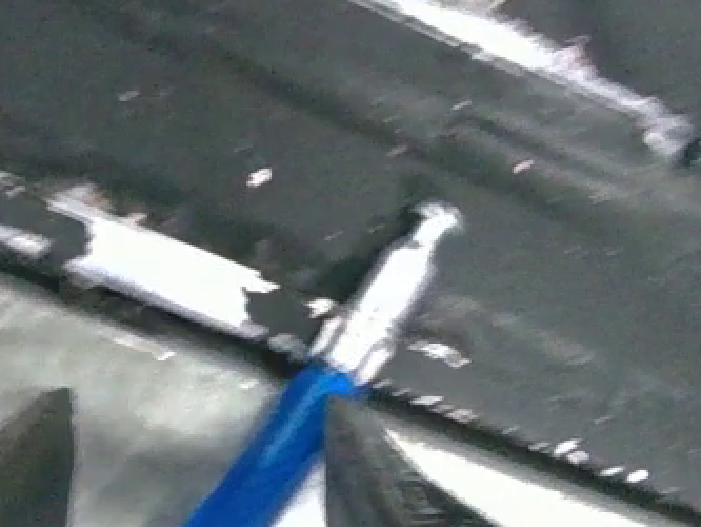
Operator: What's the distance to the point at (518,397) from the camera position, in m? A rough figure will do.
Robot: 0.17
Operator: What's the depth to the point at (384,123), in m? A rough figure will do.
Robot: 0.16
Operator: How far from the camera would you say the point at (523,32) is, in m? A rough figure will do.
Robot: 0.16
Operator: distance camera the point at (539,98)
I need it in m. A rough figure will do.
Robot: 0.16
Operator: I want to know how far the point at (299,95) is from the camera. I need it in m. A rough figure will do.
Robot: 0.15
Operator: Work out how far the point at (396,403) is from the camera's viewpoint. I need it in m. A rough figure will do.
Robot: 0.17
Operator: How far does the point at (539,98) sit from the point at (299,95), in m? A rough figure will do.
Robot: 0.04
Operator: Please report the distance between the lens and the point at (579,43). I need it in m. A rough figure will do.
Robot: 0.16
